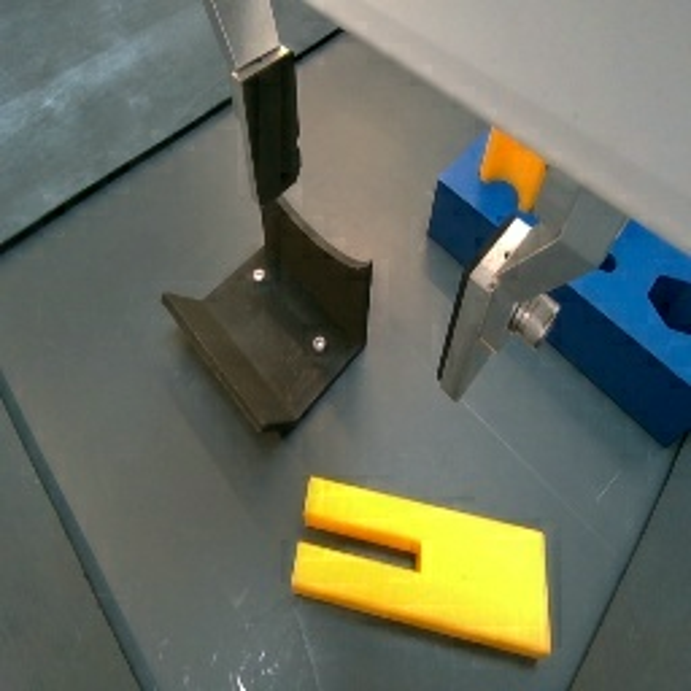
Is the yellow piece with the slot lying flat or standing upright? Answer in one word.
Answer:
Flat
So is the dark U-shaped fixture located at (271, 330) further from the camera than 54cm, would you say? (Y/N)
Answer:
N.
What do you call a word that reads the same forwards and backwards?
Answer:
A palindrome
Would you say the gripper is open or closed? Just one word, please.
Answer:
Open
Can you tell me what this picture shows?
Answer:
A robot gripper is above a grey surface with a dark curved bracket-like holder, a yellow slotted piece and a blue block with holes in it.
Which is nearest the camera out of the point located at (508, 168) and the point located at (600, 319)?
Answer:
point located at (600, 319)
